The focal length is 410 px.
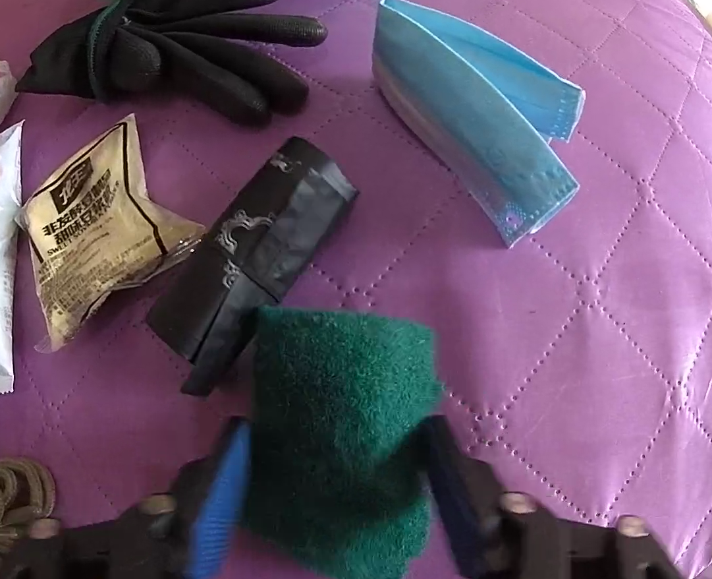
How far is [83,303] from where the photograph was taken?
0.386 ft

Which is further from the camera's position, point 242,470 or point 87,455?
point 87,455

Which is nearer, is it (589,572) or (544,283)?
(589,572)

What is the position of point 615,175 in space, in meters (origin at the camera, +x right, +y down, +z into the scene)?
(0.110, -0.050, 0.142)

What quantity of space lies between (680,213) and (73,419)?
269 mm

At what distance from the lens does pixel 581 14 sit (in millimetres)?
175

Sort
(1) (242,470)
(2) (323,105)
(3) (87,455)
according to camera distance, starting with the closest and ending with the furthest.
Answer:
(1) (242,470) < (3) (87,455) < (2) (323,105)

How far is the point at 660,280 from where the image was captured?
12.9 centimetres

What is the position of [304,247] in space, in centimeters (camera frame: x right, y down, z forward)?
(-1.5, -1.2, 11.8)

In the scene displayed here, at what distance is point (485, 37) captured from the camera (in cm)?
11.8

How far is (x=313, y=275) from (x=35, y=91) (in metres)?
0.163

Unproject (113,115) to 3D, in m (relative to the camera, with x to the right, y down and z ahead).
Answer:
(-0.118, -0.089, 0.161)

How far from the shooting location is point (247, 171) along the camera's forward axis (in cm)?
14.8

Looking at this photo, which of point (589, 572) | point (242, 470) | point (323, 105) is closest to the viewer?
point (589, 572)

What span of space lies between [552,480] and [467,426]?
0.124 feet

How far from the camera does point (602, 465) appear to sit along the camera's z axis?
11.4 cm

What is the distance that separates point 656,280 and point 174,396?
0.614 feet

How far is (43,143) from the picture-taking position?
0.159 metres

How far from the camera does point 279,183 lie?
0.115 meters

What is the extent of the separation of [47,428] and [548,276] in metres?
0.202

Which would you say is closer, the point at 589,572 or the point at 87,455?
the point at 589,572

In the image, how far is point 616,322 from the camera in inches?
4.99

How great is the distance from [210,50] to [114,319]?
115 millimetres
